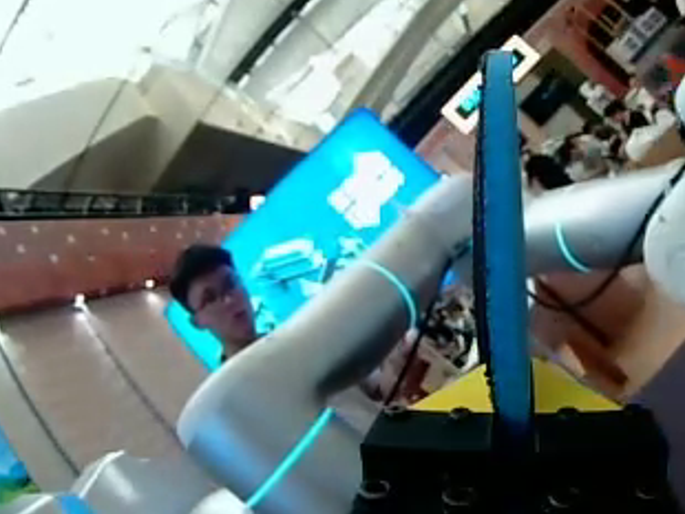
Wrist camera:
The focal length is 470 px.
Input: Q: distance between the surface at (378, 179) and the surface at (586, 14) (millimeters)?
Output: 5797
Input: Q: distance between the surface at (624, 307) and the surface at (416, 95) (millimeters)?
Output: 5046
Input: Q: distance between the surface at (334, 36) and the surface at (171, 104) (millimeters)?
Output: 2507
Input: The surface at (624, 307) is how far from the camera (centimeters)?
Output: 272.2
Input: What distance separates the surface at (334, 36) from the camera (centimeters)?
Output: 595.6
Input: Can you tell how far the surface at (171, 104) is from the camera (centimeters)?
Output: 489.9
